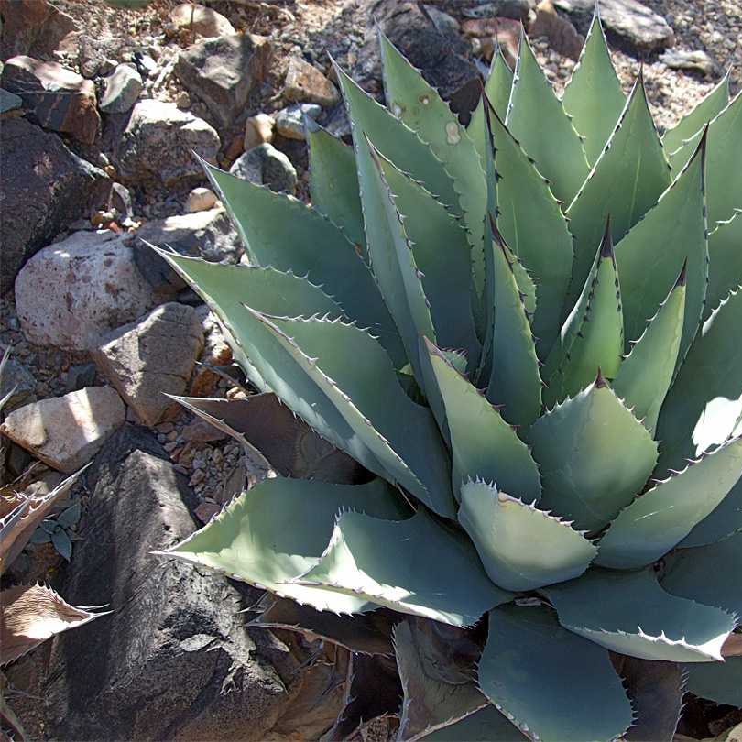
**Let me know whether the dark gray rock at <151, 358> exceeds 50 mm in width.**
Yes.

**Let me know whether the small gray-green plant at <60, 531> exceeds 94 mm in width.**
No.

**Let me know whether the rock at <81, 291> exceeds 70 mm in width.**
Yes.

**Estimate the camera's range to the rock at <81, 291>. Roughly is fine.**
Approx. 1001 mm.

